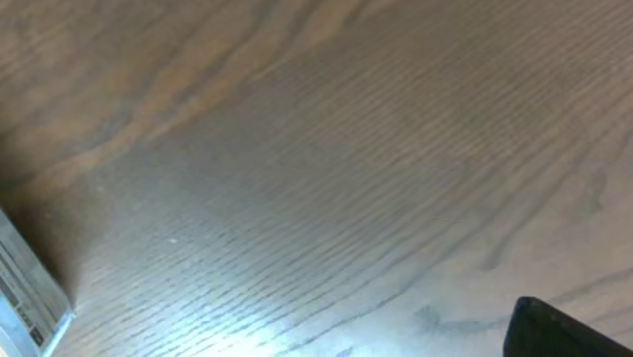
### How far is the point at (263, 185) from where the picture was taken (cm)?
33.0 cm

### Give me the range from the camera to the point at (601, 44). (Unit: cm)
34.4 cm

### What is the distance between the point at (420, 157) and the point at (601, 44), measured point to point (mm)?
129 mm

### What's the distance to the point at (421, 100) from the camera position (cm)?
33.4 cm

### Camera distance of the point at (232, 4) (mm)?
309 mm

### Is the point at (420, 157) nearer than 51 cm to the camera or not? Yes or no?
Yes

